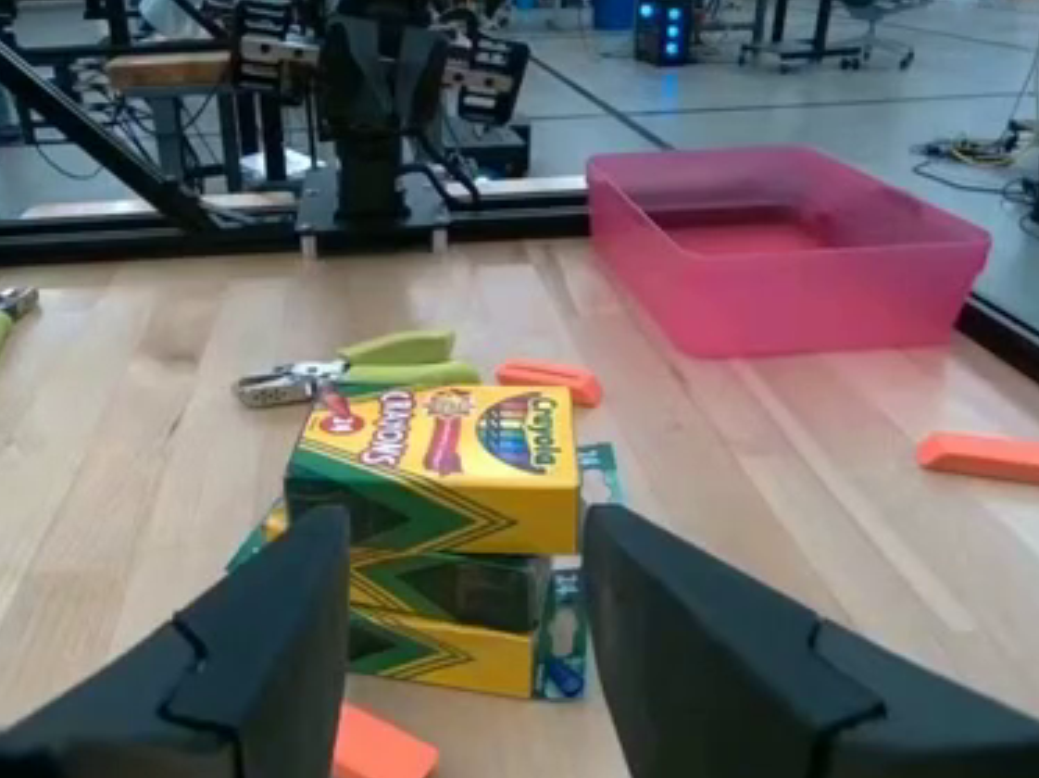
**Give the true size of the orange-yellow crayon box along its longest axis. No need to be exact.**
About 9 cm.

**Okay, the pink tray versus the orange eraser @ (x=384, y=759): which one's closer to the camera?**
The orange eraser.

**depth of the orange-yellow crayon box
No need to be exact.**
About 29 cm.

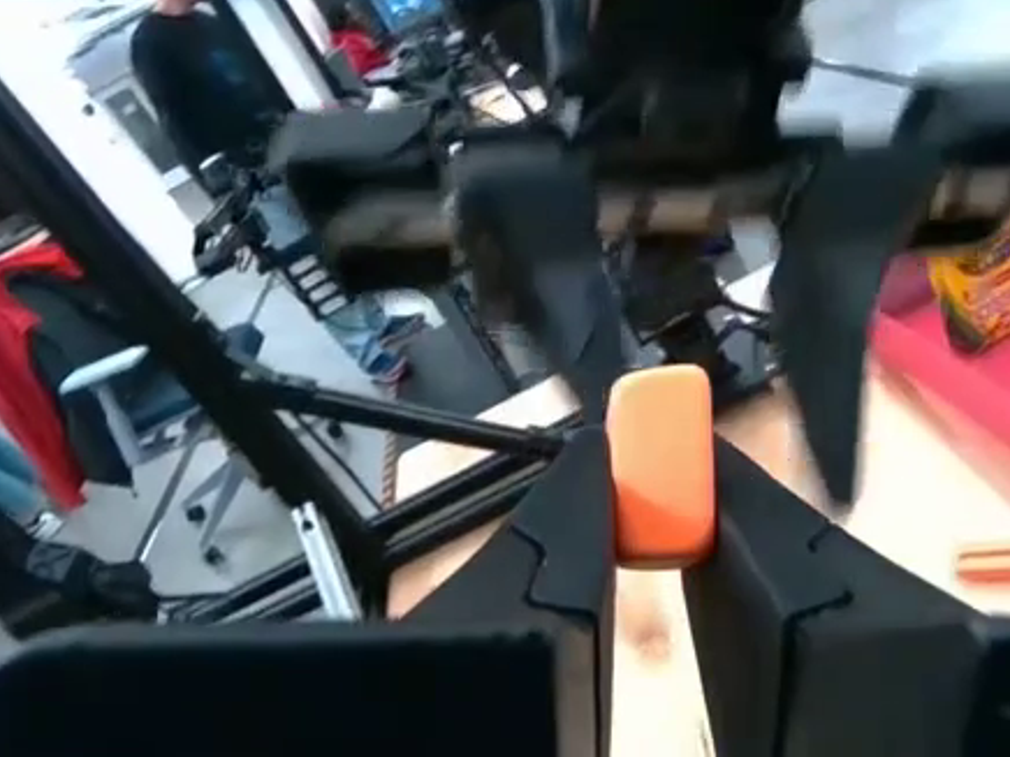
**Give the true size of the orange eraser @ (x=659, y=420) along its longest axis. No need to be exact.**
About 2 cm.

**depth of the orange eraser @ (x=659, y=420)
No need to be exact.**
About 9 cm.

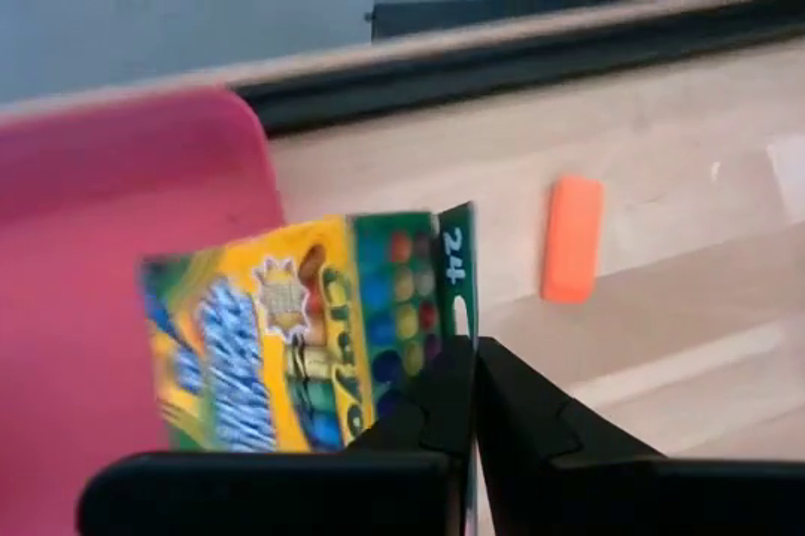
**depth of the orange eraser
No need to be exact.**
About 23 cm.

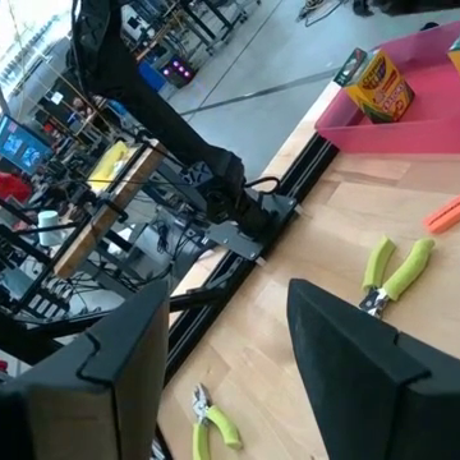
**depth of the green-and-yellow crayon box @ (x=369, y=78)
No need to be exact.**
About 60 cm.

